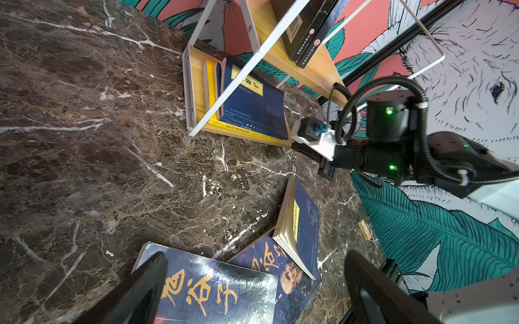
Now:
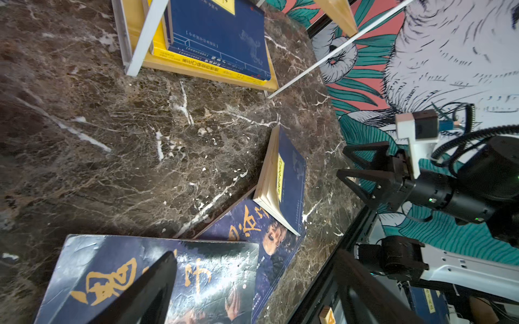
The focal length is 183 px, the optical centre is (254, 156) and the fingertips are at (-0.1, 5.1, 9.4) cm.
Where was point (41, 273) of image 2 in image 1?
[123, 270]
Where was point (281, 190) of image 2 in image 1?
[297, 232]
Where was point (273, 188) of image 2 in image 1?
[290, 228]
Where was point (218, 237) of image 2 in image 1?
[243, 266]
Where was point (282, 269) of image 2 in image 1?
[298, 312]
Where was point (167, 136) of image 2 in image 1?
[210, 179]
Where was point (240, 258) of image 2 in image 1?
[262, 287]
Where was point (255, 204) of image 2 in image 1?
[274, 242]
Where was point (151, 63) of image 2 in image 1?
[205, 128]
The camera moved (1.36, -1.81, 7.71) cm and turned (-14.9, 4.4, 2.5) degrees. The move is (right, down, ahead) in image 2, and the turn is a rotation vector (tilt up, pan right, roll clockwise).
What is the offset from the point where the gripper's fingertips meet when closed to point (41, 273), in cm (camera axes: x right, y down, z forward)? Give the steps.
Match in image 1: (123, 270)
Lens distortion: small
Corrected for the turn = (123, 270) rotated by (14.9, -4.4, -2.5) degrees = (122, 221)
Shift in x = 122 − 41 = 81 px
Pixels from centre = 122 − 254 = -132 px
Depth = (focal length × move right − pixels from centre × move ahead) / shift = (183 × 1.36 − (-132) × 7.71) / 81 = (248.88 − (-1017.72)) / 81 = 1266.6 / 81 = 15.6 cm
Right of the camera ≈ -18.2 cm
Down from the camera ≈ 9.4 cm
From the fingertips = (right, down, depth) − fingertips = (-18.2, 9.4, 15.6) − (-0.1, 5.1, 9.4) = (-18.1, 4.3, 6.2) cm
Between the fingers? no
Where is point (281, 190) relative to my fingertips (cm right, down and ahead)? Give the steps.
Match in image 1: (297, 232)
Lens distortion: small, but non-square pixels can throw off triangulation
Estimated depth ≈ 33.8 cm
Right of the camera ≈ 5.1 cm
Down from the camera ≈ 5.9 cm
From the fingertips = (right, down, depth) − fingertips = (5.1, 5.9, 33.8) − (-0.1, 5.1, 9.4) = (5.2, 0.8, 24.4) cm
Between the fingers? no
